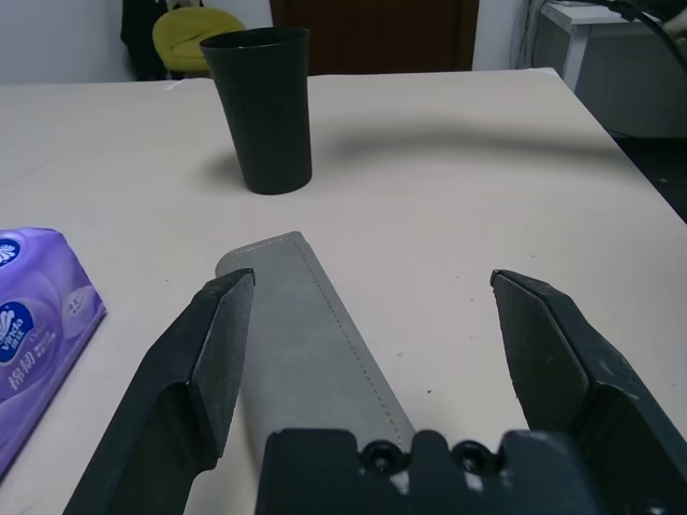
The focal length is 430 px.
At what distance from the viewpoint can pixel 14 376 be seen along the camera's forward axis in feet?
0.591

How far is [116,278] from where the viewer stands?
0.918 feet

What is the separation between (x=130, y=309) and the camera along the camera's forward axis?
0.254 metres

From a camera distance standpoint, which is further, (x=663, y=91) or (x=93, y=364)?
(x=663, y=91)

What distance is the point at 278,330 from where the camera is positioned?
19.3 cm

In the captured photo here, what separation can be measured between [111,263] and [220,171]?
14.9 cm

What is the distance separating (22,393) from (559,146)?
1.427ft

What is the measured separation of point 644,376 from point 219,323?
19.3 cm

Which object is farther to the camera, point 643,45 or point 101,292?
point 643,45

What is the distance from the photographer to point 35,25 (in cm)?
158.7

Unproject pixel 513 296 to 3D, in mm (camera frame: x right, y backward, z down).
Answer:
(44, -109, 10)

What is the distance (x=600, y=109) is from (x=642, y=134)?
0.240 metres

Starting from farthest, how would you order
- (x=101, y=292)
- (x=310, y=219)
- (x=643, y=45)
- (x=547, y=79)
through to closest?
(x=643, y=45)
(x=547, y=79)
(x=310, y=219)
(x=101, y=292)

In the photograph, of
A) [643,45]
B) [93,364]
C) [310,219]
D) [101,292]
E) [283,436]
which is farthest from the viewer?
[643,45]

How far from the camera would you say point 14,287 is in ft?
0.611

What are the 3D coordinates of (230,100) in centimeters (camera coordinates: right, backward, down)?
(-8.4, -31.0, -11.8)

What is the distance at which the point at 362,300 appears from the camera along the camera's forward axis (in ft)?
0.802

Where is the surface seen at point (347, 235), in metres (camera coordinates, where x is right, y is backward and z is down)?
(0.003, -0.300, -0.017)

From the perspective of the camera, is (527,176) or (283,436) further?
(527,176)

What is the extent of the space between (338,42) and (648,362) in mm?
1993

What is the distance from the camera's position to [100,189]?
0.394 m

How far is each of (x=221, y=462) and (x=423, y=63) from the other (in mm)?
2031

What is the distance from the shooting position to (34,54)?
1.586 meters
